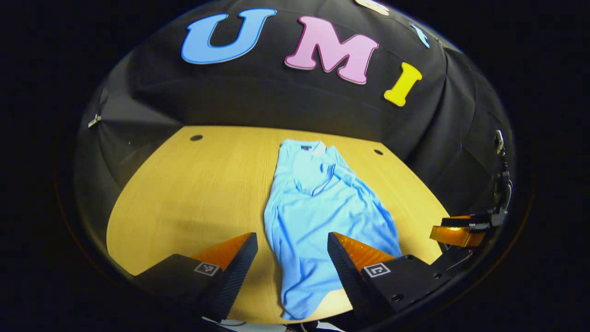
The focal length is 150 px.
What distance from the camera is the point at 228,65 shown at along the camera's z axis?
339mm

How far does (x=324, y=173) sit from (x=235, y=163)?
25.1cm

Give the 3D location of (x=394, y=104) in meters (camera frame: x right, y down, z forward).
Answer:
(0.501, -0.383, 0.585)

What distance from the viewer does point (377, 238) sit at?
0.254 metres

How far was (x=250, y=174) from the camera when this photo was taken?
0.366 meters

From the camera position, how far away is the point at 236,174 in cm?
35.6

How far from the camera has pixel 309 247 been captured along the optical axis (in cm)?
23.1

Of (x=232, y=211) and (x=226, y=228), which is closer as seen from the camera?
(x=226, y=228)

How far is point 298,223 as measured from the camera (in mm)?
272

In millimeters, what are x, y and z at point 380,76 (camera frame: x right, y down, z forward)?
(368, -468, 460)

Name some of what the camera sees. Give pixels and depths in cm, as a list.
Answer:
- table [193, 184]: 29.2 cm

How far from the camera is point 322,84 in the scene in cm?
47.9

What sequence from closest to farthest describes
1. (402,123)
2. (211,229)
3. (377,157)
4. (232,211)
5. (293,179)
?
(211,229)
(232,211)
(293,179)
(377,157)
(402,123)

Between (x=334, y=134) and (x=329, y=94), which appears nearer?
(x=329, y=94)

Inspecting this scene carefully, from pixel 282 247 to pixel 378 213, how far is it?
9.59 inches

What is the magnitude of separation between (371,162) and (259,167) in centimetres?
42.6

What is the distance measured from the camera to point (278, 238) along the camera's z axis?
233mm

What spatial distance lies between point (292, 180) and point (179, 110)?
0.578m
